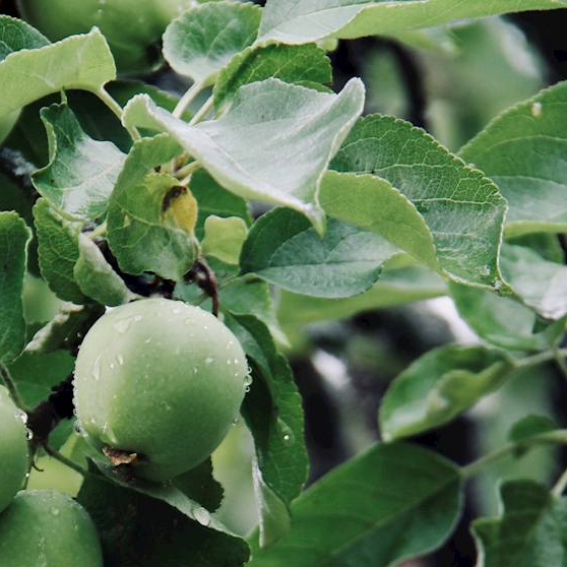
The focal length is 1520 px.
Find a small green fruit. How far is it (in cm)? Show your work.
Position in the image: (159, 385)
Edge pixels: (137, 475), (179, 302)
Size in pixels = √((179 - 137)² + (475 - 302)²) = 178 px
Actual size ≈ 4.7 cm
Distance from the camera = focal length · actual size / size in pixels = 1520 · 4.7 / 178 = 40.1 cm
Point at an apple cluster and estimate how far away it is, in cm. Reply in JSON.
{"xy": [49, 536], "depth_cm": 41.5}
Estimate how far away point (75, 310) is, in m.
0.435
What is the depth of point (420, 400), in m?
0.620
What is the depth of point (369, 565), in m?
0.611
